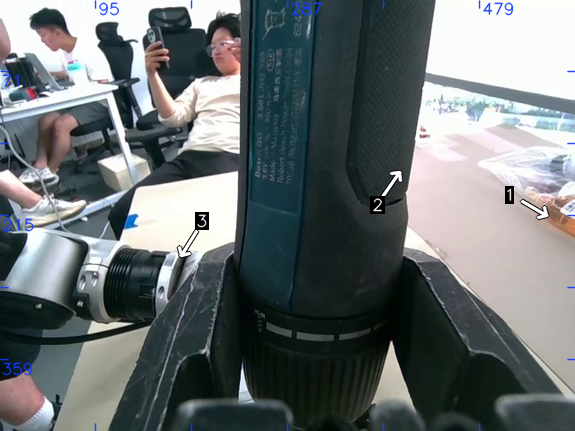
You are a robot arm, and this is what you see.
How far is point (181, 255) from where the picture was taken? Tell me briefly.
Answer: Around 11.1 in.
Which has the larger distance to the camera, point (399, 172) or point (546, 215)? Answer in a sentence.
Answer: Point (546, 215) is further.
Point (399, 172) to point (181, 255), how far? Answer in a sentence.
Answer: It's about 9.7 in.
